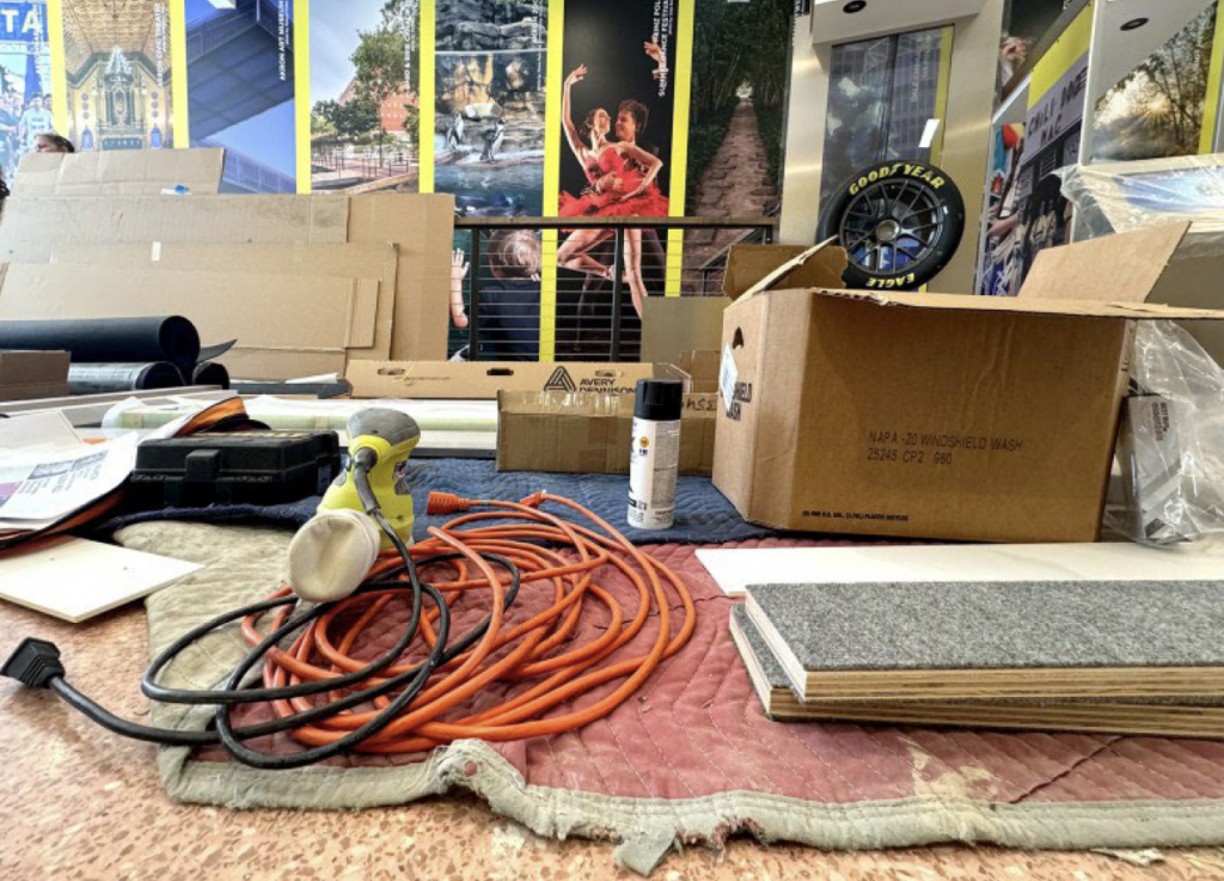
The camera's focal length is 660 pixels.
Prompt: With the gripper opened to 0.1 m, will the aerosol spray can @ <655, 453> fit between the fingers?
1) Yes 2) No
Response: 1)

Prompt: With the gripper opened to 0.06 m, will the electric sander @ <357, 511> fit between the fingers?
1) No 2) Yes
Response: 1)

Prompt: How far is the electric sander @ <357, 511> located from the aerosol spray can @ <655, 453>?
1) 0.570 m 2) 0.402 m
Response: 2)

Prompt: I'd like the real length of the black tool case @ <236, 467>, please.
1) 0.299 m 2) 0.491 m
Response: 1)

